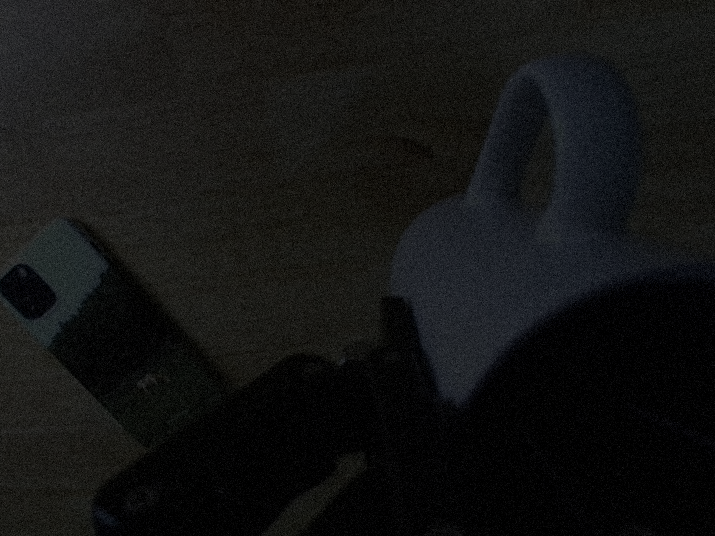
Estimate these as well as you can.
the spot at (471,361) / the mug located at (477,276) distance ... 0.025 m
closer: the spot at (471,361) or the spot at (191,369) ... The spot at (471,361)
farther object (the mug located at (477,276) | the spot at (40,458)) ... The spot at (40,458)
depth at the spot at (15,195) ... 0.304 m
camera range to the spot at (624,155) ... 0.114 m
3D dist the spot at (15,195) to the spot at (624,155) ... 0.316 m
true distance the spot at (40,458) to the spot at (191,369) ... 0.148 m
